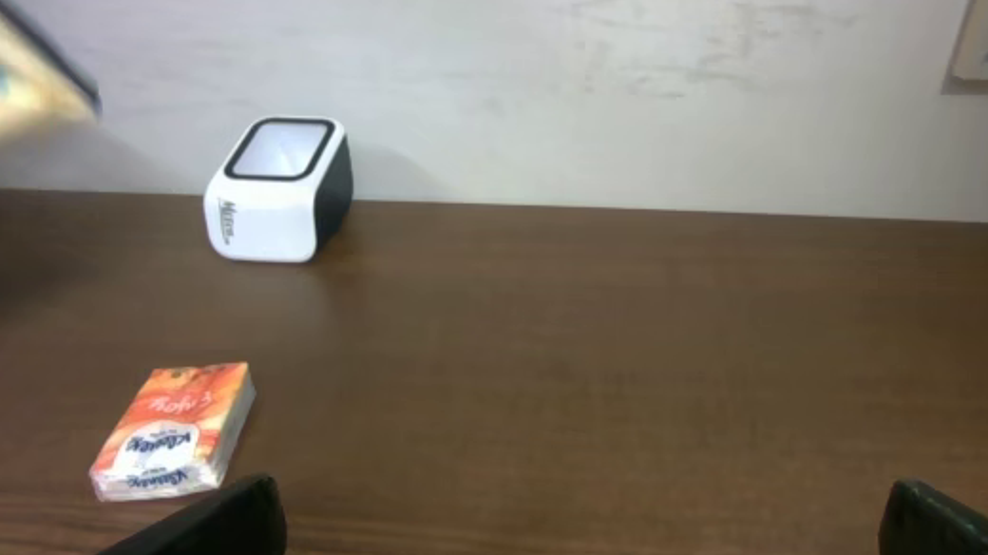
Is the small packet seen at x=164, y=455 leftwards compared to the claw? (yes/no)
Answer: Yes.
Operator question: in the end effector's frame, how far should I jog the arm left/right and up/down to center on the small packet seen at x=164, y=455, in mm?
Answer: Go 194 mm left and 120 mm down.
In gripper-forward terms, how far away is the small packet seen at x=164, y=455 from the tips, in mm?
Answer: About 152 mm along the axis.
